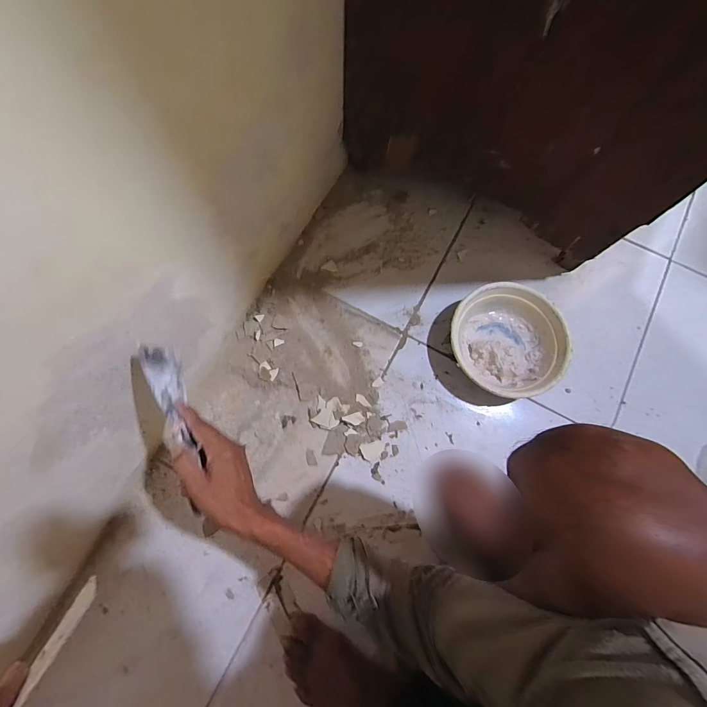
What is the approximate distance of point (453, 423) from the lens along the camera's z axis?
63.1 centimetres

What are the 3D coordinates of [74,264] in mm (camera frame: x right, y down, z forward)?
(-237, -76, 305)

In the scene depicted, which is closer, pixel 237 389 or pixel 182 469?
pixel 182 469

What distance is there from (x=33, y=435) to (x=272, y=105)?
45.8 centimetres

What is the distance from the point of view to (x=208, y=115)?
36.8 centimetres

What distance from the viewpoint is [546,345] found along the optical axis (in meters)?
0.643

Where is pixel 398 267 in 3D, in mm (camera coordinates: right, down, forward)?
(88, -168, 698)

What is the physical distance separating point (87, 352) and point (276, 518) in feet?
0.864

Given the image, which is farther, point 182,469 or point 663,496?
point 182,469

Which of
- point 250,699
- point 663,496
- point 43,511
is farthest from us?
point 250,699

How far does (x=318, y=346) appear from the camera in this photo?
2.167 ft

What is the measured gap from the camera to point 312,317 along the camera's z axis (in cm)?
67.4

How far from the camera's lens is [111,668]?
53.6 cm

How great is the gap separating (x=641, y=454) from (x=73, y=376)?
47.2cm

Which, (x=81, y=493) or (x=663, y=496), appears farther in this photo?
(x=81, y=493)

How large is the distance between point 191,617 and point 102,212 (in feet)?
1.900

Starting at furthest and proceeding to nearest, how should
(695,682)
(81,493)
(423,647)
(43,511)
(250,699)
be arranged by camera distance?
(250,699)
(81,493)
(43,511)
(423,647)
(695,682)

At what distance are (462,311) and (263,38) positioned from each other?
46.2cm

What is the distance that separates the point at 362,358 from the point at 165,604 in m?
0.501

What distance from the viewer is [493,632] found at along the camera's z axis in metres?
0.274

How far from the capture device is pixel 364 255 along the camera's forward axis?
2.321ft

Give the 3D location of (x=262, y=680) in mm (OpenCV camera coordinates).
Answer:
(-135, 483, 531)

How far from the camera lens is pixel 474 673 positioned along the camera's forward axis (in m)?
0.280
